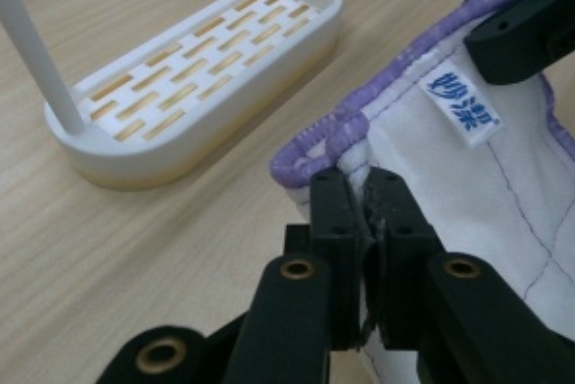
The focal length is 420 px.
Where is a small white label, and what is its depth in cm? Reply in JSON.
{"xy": [463, 103], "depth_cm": 10.8}
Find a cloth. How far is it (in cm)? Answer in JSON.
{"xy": [519, 210], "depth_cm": 12.2}
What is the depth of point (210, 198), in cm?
17.8
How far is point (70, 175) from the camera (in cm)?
17.8
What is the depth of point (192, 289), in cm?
15.4
